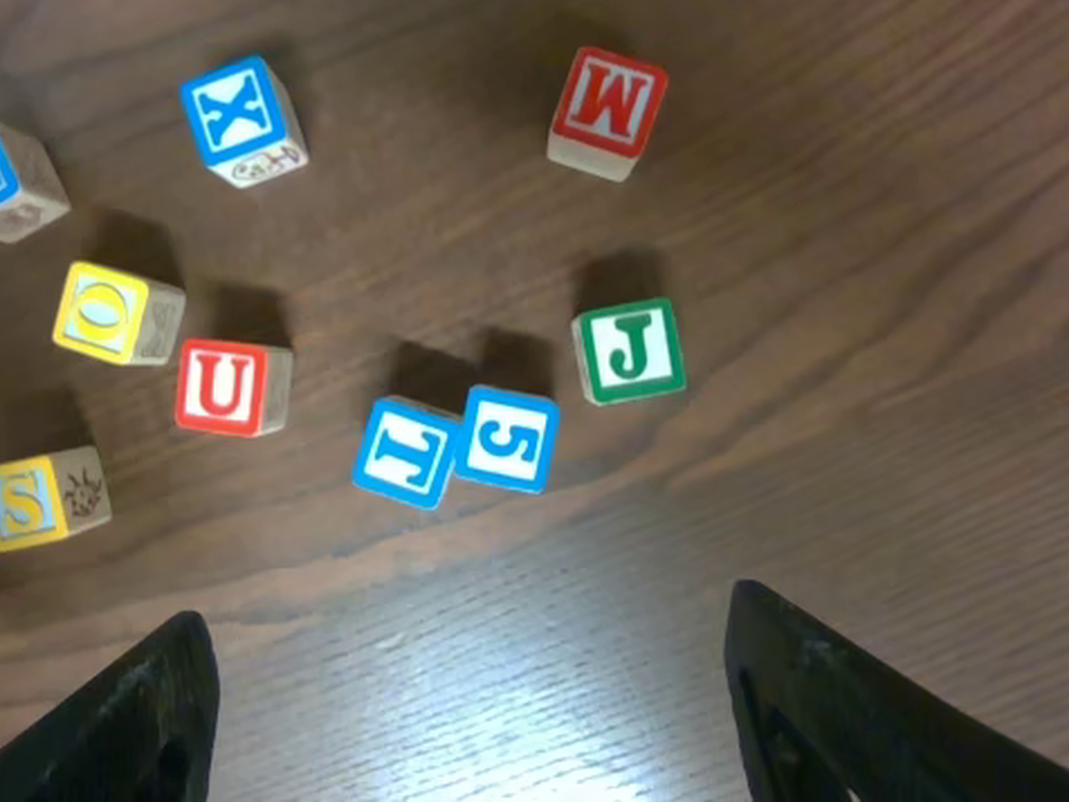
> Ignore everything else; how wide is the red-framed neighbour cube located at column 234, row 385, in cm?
3.7
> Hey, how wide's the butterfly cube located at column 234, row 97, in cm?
3.4
